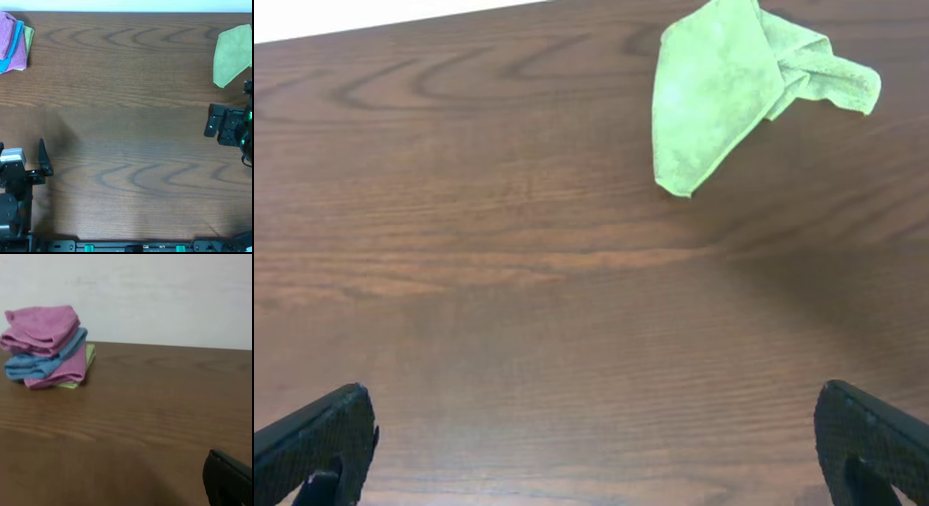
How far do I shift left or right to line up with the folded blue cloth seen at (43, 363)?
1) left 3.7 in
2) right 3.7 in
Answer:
1
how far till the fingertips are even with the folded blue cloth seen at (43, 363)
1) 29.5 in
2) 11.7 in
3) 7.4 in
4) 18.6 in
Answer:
2
